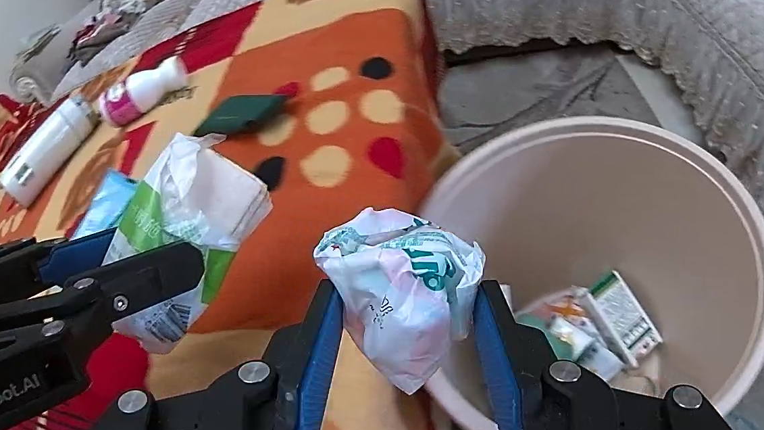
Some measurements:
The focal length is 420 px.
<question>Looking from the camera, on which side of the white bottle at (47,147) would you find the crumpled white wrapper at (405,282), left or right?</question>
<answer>right</answer>
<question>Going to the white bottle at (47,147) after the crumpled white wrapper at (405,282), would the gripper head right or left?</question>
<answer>left</answer>
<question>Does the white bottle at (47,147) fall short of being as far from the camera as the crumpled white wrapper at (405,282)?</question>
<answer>no</answer>
